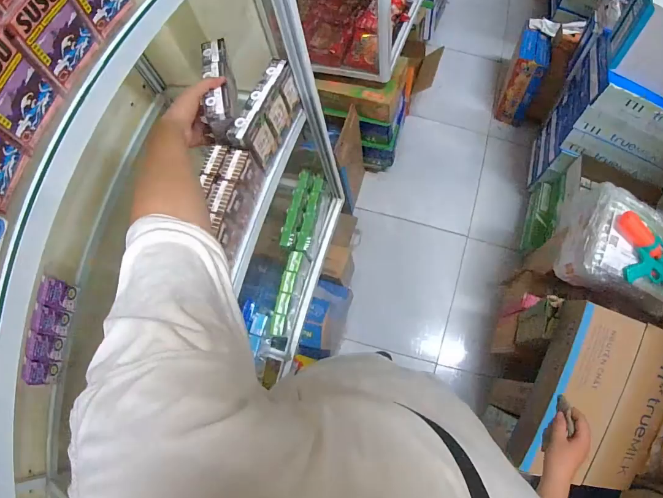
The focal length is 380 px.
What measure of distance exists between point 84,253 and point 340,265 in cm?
73.5

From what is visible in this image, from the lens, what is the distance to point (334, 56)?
3.608ft

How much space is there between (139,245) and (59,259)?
42.3 cm

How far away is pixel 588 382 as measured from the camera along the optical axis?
0.629 meters

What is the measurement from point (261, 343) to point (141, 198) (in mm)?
541

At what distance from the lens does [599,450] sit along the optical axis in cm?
59.2

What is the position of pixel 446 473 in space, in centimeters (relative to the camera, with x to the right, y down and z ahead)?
(6.6, 14.0, 19.6)

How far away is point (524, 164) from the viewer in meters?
1.473

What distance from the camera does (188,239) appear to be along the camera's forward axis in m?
0.298

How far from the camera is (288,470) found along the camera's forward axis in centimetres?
15.1

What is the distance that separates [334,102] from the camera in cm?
115.5

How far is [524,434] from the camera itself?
680 millimetres

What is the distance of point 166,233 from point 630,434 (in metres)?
0.959

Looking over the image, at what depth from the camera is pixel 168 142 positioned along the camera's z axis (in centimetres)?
41.7

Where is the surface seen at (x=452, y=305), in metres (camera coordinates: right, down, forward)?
(0.455, 0.214, 1.370)

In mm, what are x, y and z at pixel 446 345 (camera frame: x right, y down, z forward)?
(423, 360, 1332)
